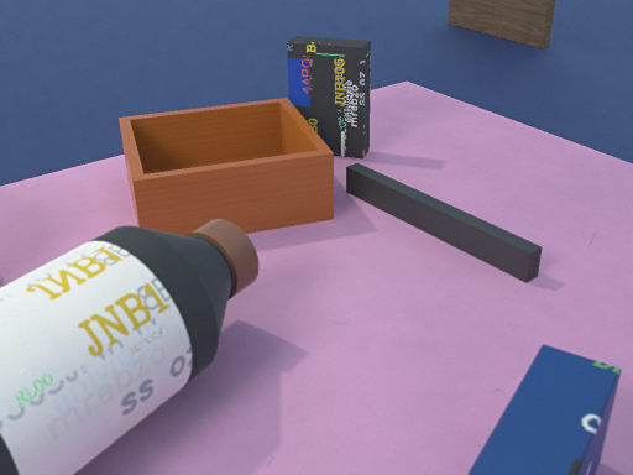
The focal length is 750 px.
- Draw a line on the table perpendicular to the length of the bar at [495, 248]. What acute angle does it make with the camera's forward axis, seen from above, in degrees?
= 51
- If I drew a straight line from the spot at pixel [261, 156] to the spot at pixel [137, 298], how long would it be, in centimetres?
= 22
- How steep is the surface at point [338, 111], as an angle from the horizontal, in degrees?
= 90
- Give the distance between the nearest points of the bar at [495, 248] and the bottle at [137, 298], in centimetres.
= 11
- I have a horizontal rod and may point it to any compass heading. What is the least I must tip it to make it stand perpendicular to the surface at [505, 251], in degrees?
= 0
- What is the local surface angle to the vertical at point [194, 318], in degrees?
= 18
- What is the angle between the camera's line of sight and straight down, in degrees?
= 60
